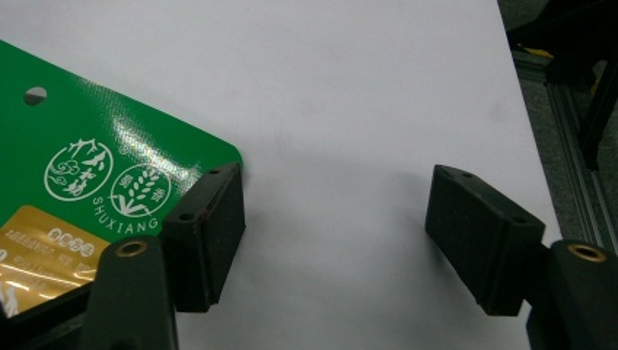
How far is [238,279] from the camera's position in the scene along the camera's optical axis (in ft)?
0.315

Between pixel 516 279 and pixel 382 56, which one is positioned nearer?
pixel 516 279

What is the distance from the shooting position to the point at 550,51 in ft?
3.404

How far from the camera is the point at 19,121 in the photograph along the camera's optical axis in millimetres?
109

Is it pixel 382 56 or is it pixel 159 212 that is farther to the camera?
pixel 382 56

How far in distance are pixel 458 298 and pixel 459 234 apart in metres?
0.032

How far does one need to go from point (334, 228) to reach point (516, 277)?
5.3 cm

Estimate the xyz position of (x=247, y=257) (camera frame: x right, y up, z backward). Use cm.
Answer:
(-1.9, -2.6, -9.9)

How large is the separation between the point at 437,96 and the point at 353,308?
0.311 feet

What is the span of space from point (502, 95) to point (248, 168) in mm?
113

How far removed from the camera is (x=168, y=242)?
0.064 meters

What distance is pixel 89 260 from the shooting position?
3.54 inches

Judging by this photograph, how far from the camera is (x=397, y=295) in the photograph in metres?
0.096

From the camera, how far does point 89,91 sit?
116 millimetres

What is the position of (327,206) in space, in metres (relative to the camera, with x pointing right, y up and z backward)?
(0.006, -0.011, -0.109)

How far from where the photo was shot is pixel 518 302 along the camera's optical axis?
67mm

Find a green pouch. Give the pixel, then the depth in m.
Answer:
(94,181), 0.100 m

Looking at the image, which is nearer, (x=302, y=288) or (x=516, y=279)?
(x=516, y=279)
